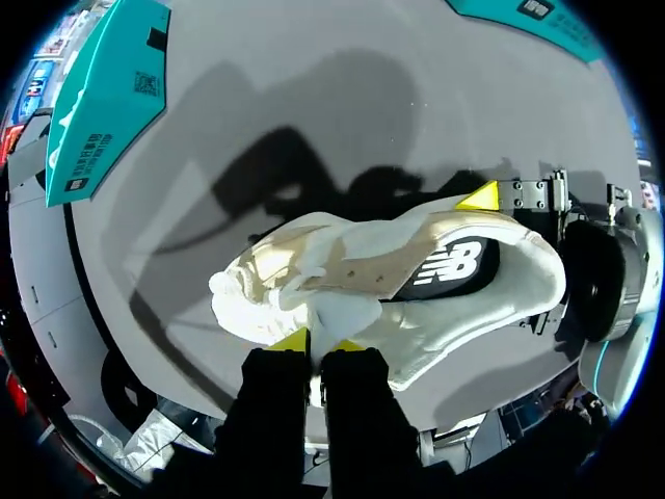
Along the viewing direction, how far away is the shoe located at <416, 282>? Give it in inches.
6.4 in.
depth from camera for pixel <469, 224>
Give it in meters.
0.105 m.
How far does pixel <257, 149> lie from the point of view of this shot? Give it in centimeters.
19.5 cm.
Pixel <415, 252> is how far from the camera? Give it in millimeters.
107 mm.
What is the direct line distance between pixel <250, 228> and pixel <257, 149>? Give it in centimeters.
8.1 cm.
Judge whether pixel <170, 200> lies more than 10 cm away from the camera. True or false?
True.
